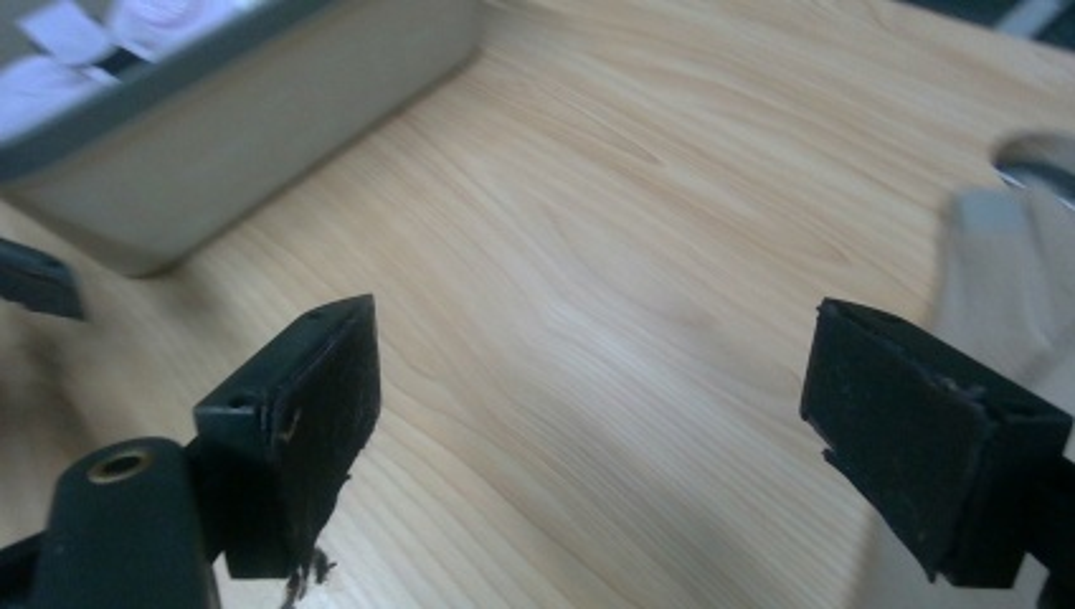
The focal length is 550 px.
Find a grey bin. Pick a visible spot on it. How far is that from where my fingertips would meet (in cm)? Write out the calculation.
Where the fingertips would meet: at (580, 336), depth ≈ 11.2 cm
Grey bin: at (135, 171), depth ≈ 23.3 cm
Ahead = object depth − fingertip depth = 23.3 − 11.2 = 12.1 cm
Right of the fingertips ≈ -18.0 cm
Down from the fingertips ≈ -6.3 cm
Straight-line distance = √(ahead² + right² + down²) = √(12.1² + (-18.0)² + (-6.3)²) = 22.6 cm
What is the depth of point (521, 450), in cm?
20.5
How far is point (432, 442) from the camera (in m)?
0.211
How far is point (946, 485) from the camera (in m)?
0.067
